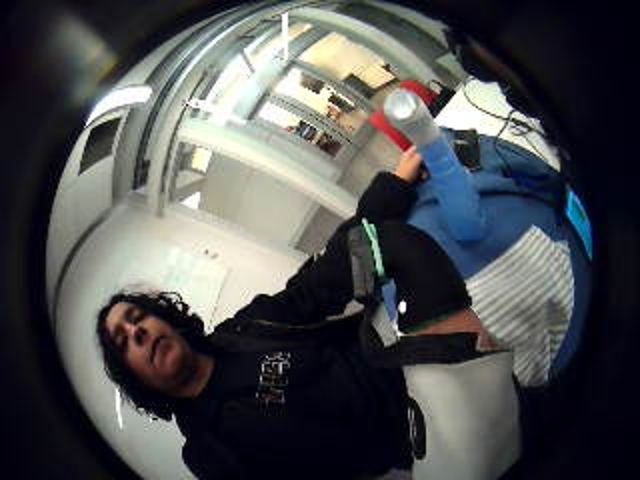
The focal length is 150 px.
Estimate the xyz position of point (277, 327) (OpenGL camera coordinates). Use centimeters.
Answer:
(-9.0, -11.2, -30.4)

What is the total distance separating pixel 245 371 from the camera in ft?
0.788

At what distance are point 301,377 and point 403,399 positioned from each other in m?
0.221

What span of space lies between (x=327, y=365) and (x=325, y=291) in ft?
0.557

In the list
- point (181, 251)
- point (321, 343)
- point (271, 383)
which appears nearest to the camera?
point (271, 383)

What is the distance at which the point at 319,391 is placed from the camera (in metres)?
0.235

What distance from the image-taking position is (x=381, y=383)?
10.30 inches

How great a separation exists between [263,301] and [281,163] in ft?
4.227

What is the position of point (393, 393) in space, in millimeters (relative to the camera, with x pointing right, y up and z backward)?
(153, -248, -243)

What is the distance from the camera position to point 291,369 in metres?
0.256

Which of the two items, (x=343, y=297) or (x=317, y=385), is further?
(x=343, y=297)

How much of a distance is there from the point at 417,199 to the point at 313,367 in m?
0.419

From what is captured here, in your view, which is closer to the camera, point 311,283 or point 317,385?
point 317,385

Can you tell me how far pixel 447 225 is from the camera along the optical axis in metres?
0.218

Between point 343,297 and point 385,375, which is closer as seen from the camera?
point 385,375

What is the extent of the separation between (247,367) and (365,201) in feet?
1.419

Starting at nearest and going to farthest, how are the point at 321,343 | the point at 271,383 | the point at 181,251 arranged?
the point at 271,383 < the point at 321,343 < the point at 181,251

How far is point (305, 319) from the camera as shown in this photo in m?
0.370

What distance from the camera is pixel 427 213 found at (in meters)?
0.261

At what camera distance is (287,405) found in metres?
0.201

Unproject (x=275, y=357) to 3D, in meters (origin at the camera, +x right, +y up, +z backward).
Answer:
(-0.089, -0.165, -0.272)

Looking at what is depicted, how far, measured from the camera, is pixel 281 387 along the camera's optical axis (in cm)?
22.4

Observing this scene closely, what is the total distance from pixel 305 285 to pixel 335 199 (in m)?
1.380
